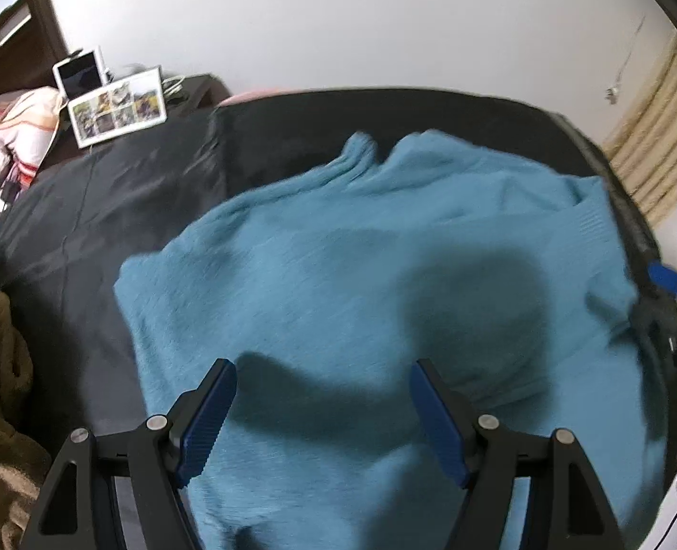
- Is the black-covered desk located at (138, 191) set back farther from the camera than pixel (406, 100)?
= no
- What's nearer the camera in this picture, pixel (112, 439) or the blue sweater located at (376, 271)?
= pixel (112, 439)
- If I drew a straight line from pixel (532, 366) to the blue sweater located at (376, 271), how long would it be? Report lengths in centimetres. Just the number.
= 12.6
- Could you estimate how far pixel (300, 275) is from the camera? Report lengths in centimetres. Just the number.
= 14.3
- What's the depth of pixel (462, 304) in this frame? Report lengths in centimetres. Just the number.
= 15.9
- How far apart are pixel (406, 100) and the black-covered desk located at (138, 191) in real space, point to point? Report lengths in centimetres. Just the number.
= 31.6
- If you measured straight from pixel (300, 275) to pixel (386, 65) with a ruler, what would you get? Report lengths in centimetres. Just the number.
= 82.4
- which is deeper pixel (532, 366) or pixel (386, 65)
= pixel (386, 65)
